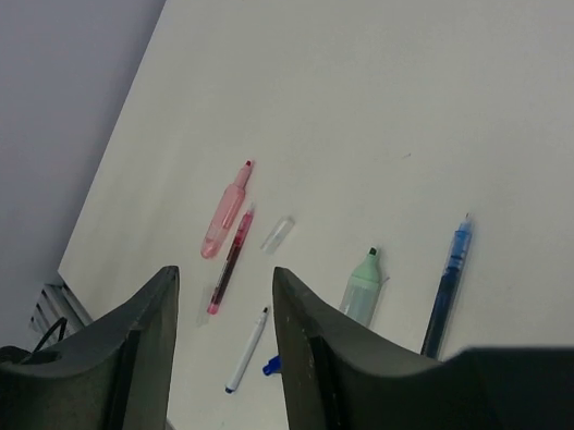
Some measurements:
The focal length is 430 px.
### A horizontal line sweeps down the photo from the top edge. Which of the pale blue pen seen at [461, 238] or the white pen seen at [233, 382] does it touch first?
The pale blue pen

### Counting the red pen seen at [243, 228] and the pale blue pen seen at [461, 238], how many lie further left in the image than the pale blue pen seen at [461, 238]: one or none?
One

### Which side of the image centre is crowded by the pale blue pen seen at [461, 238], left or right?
Right

